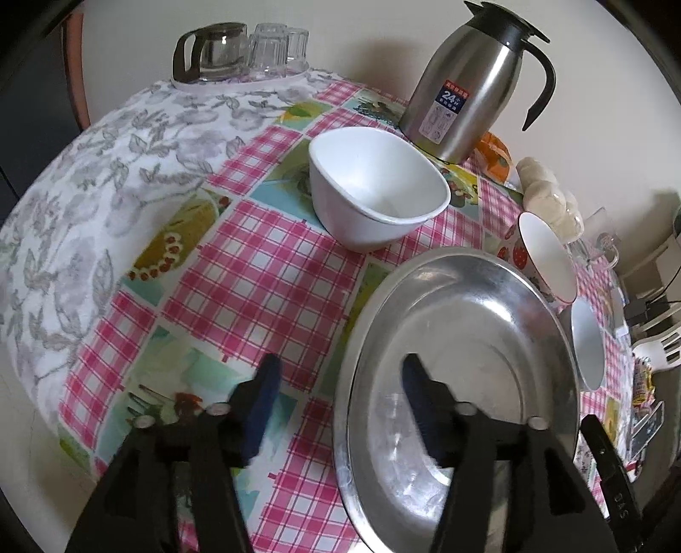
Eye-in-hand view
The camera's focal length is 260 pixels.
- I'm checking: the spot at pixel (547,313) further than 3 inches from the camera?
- yes
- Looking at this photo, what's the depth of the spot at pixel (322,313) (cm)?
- 18.9 centimeters
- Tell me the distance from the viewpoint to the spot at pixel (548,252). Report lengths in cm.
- 24.4 centimeters
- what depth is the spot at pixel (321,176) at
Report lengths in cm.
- 16.4 centimeters
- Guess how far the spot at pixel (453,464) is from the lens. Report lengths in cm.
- 6.0 centimeters
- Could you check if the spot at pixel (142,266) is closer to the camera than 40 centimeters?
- yes
